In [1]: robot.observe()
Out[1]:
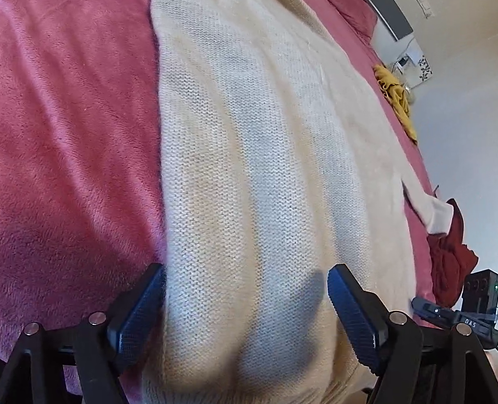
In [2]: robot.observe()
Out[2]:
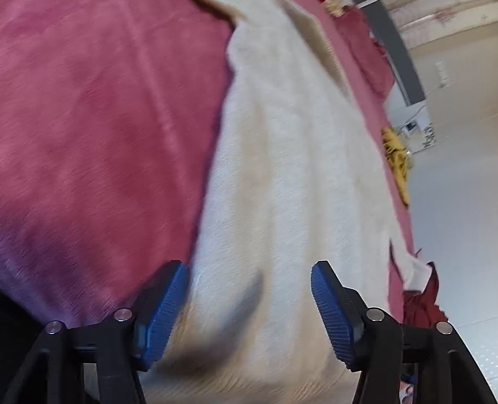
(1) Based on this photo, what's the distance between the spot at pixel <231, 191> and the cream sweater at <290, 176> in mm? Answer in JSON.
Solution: {"answer_mm": 58}
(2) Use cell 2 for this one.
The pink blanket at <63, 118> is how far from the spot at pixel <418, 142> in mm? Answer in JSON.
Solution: {"answer_mm": 2337}
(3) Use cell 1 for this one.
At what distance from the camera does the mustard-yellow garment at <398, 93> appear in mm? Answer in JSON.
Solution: {"answer_mm": 670}
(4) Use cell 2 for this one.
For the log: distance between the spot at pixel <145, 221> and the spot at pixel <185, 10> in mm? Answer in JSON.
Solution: {"answer_mm": 166}
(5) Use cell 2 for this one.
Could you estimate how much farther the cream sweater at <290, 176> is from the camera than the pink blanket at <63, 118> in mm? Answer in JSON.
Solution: {"answer_mm": 96}
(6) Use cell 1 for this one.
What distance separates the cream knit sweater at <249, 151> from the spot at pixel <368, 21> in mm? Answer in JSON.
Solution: {"answer_mm": 1715}
